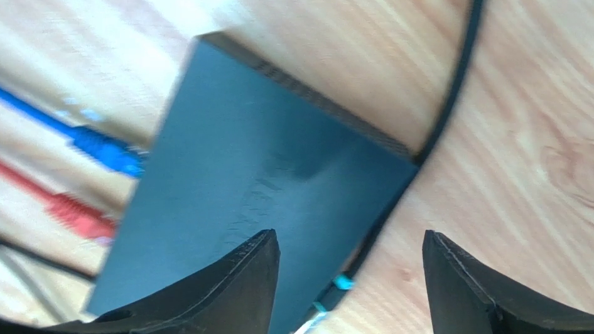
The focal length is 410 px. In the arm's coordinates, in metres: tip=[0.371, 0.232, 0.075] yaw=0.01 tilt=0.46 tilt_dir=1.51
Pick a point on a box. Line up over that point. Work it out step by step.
Box: at (256, 176)
Where the gripper would land: (347, 202)
Offset right in the picture ≈ -0.039 m
Offset up in the picture ≈ 0.013 m
Picture right, in the arm's axes = (cos(yaw), sin(yaw)) = (cos(0.01), sin(0.01)) = (1.000, 0.010)
Picture up, in the arm's axes = (-sin(yaw), cos(yaw)) = (-0.010, 1.000)
Move = offset right × picture right + offset up × picture up = -0.039 × (1.000, 0.010) + 0.013 × (-0.010, 1.000) = (-0.039, 0.013) m
Target = tip + move = (0.371, 0.232) + (-0.039, 0.013) = (0.332, 0.245) m
Distance to move = √((-0.039)² + 0.013²) = 0.041 m
Lined up already (within 0.02 m)? 0.041 ≥ 0.02, so no
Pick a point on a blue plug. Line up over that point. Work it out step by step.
Blue plug: at (109, 151)
Where the gripper would land: (347, 202)
Offset right in the picture ≈ -0.105 m
Offset up in the picture ≈ 0.022 m
Picture right, in the arm's axes = (cos(yaw), sin(yaw)) = (cos(0.01), sin(0.01)) = (1.000, 0.010)
Picture up, in the arm's axes = (-sin(yaw), cos(yaw)) = (-0.010, 1.000)
Move = offset right × picture right + offset up × picture up = -0.105 × (1.000, 0.010) + 0.022 × (-0.010, 1.000) = (-0.105, 0.021) m
Target = tip + move = (0.371, 0.232) + (-0.105, 0.021) = (0.266, 0.253) m
Distance to move = √((-0.105)² + 0.021²) = 0.107 m
Lined up already (within 0.02 m)? 0.107 ≥ 0.02, so no
